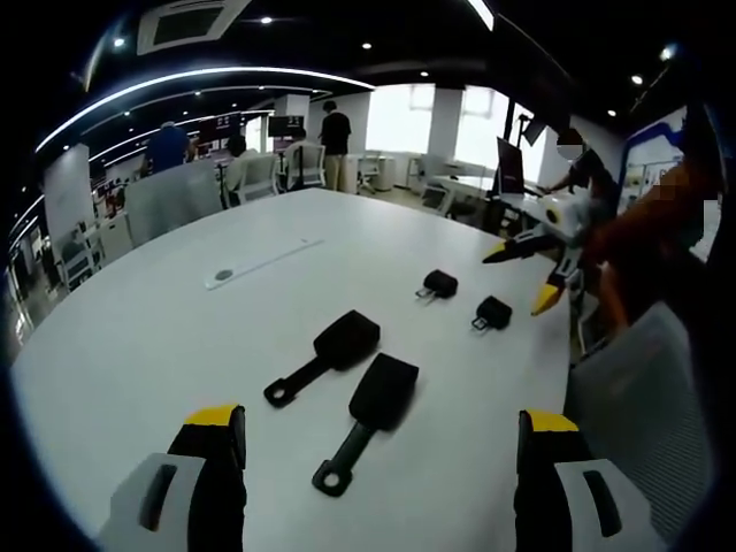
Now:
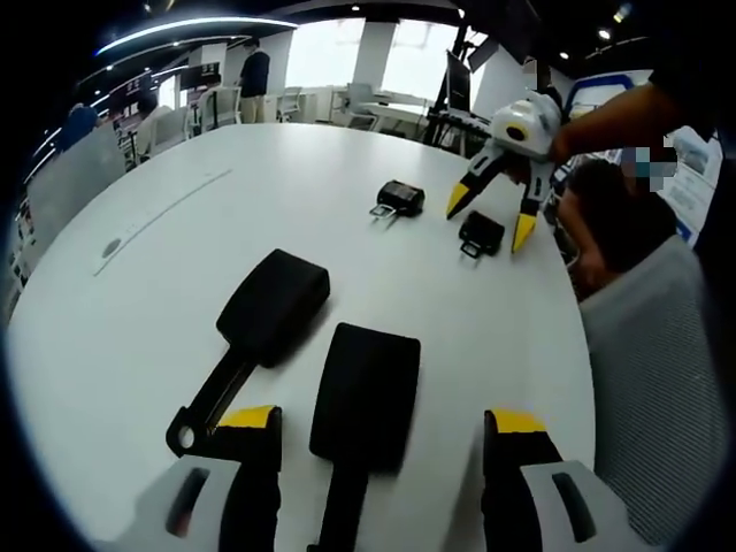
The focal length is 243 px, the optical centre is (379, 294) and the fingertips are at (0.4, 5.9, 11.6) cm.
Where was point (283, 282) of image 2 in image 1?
[355, 327]
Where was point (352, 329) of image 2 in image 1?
[385, 356]
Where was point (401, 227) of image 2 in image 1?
[437, 305]
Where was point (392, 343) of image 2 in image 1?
[404, 365]
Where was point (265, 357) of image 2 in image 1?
[337, 364]
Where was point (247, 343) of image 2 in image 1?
[329, 355]
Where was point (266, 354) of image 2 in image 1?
[338, 363]
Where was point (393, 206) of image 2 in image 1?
[434, 289]
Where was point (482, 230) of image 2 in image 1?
[492, 311]
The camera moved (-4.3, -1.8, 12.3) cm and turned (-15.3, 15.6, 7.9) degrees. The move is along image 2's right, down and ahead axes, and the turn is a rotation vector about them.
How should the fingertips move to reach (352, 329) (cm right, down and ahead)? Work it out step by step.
In image 1: (385, 356)
Lens distortion: too large to triangulate
Estimated depth: about 13.2 cm
Right of the camera = (x - centre x) * depth / focal length = (352 - 379) * 13.2 / 243 = -1.5 cm
Down from the camera = (y - centre y) * depth / focal length = (329 - 294) * 13.2 / 243 = 1.9 cm
Offset = (right, down, depth) - fingertips = (-1.5, 1.9, 13.2) - (0.4, 5.9, 11.6) = (-1.9, -4.0, 1.6) cm
Would closing now pinch that exact spot? no
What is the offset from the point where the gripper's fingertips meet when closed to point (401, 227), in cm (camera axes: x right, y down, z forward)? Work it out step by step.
In image 1: (437, 305)
Lens distortion: small
Corrected for the turn = (437, 305) rotated by (15.3, -15.6, -7.9) degrees = (367, 236)
Parallax in x = 367 - 401 = -34 px
Pixels from centre = 367 - 379 = -12 px
Depth = (focal length * move right - pixels from centre * move ahead) / parallax = (243 * (-4.3) - (-12) * 12.3) / (-34) = (-1044.9 - (-147.6)) / (-34) = -897.3 / (-34) = 26.4 cm
Right of the camera: about 2.5 cm
Down from the camera: about -7.6 cm
Offset = (right, down, depth) - fingertips = (2.5, -7.6, 26.4) - (0.4, 5.9, 11.6) = (2.1, -13.5, 14.8) cm
Would closing now pinch that exact spot? no
